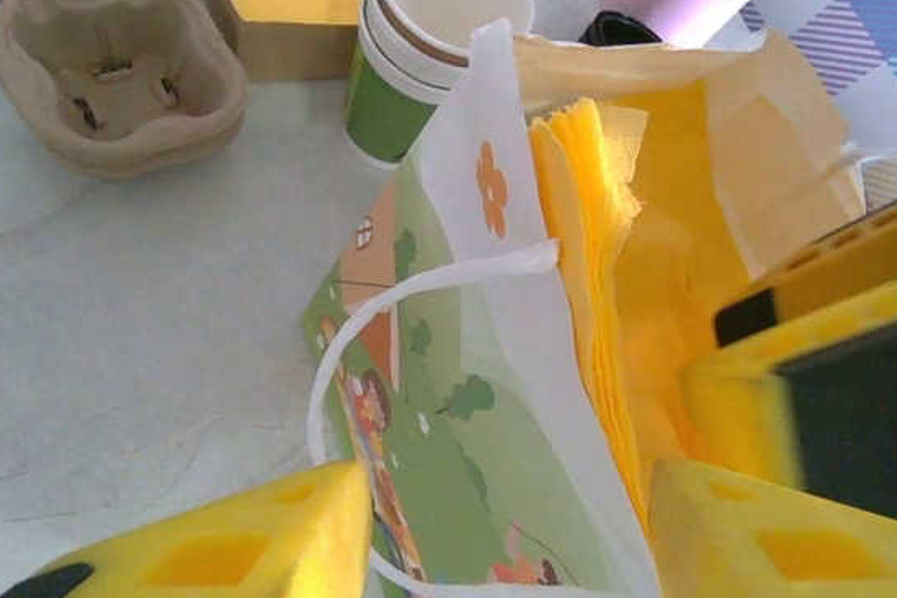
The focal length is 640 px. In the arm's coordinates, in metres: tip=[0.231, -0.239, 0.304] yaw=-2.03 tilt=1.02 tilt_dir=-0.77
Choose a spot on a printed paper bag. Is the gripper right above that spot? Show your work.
Printed paper bag: pixel (466, 399)
Where the gripper would land: (252, 562)
Offset right in the image ~ 0.029 m
Offset up in the image ~ 0.038 m
Image right, in the arm's axes = (cos(yaw), sin(yaw)) = (cos(-2.03), sin(-2.03)) = (-0.443, -0.896)
Image up, in the arm's axes = (-sin(yaw), cos(yaw)) = (0.896, -0.443)
Move = offset right * image right + offset up * image up = 0.029 * (-0.443, -0.896) + 0.038 * (0.896, -0.443) = (0.021, -0.043) m
Target = tip + move = (0.231, -0.239) + (0.021, -0.043) = (0.252, -0.282) m
Length of the move = sqrt(0.021**2 + (-0.043)**2) = 0.048 m
Lined up (within 0.02 m)? 0.048 >= 0.02, so no
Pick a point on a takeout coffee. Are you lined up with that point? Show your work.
Takeout coffee: pixel (428, 30)
Where the gripper would land: (252, 562)
Offset right in the image ~ 0.027 m
Offset up in the image ~ 0.239 m
Image right, in the arm's axes = (cos(yaw), sin(yaw)) = (cos(-2.03), sin(-2.03)) = (-0.443, -0.896)
Image up, in the arm's axes = (-sin(yaw), cos(yaw)) = (0.896, -0.443)
Move = offset right * image right + offset up * image up = 0.027 * (-0.443, -0.896) + 0.239 * (0.896, -0.443) = (0.202, -0.130) m
Target = tip + move = (0.231, -0.239) + (0.202, -0.130) = (0.433, -0.369) m
Length of the move = sqrt(0.202**2 + (-0.130)**2) = 0.240 m
Lined up (within 0.02 m)? 0.240 >= 0.02, so no
